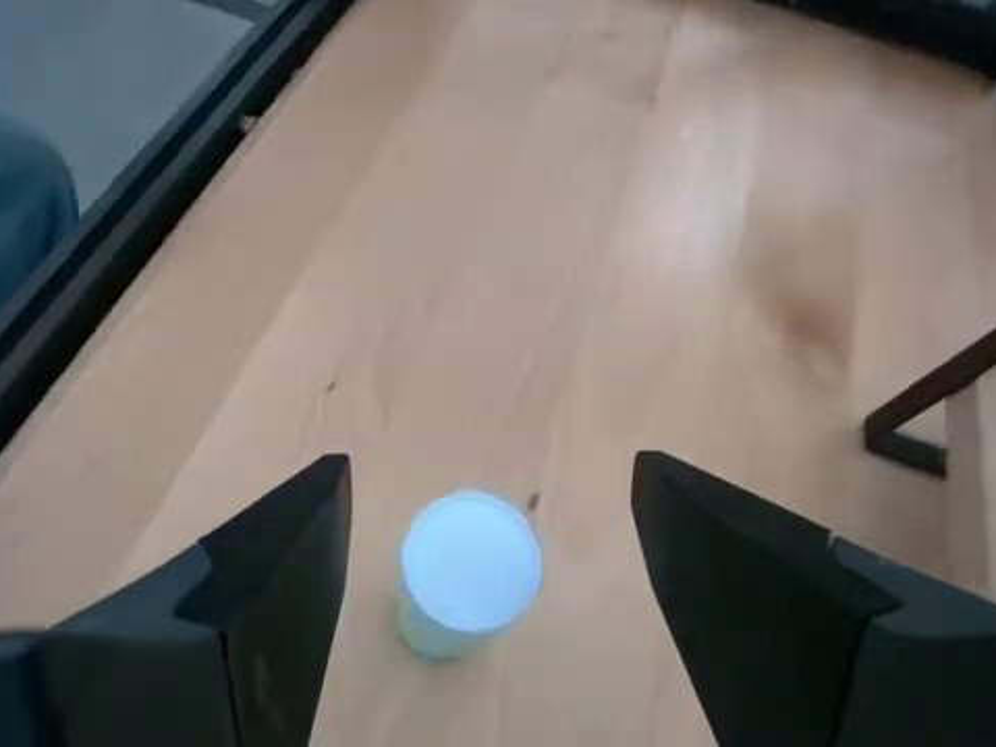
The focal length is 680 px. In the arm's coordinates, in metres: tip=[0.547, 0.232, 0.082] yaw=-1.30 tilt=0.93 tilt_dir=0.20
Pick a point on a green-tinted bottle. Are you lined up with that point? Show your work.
Green-tinted bottle: pixel (469, 569)
Going straight down, the gripper lands at: (486, 532)
Gap right in the picture ≈ -0.003 m
Gap up in the picture ≈ -0.006 m
Picture right, in the arm's axes = (cos(yaw), sin(yaw)) = (cos(-1.30), sin(-1.30)) = (0.267, -0.964)
Picture up, in the arm's axes = (-sin(yaw), cos(yaw)) = (0.964, 0.267)
Move = gap right * picture right + gap up * picture up = -0.003 * (0.267, -0.964) + (-0.006) * (0.964, 0.267) = (-0.007, 0.001) m
New position = tip + move = (0.547, 0.232) + (-0.007, 0.001) = (0.540, 0.233) m
Distance to move = sqrt((-0.007)^2 + 0.001^2) = 0.007 m
Lined up (within 0.02 m)? 0.007 < 0.02, so yes
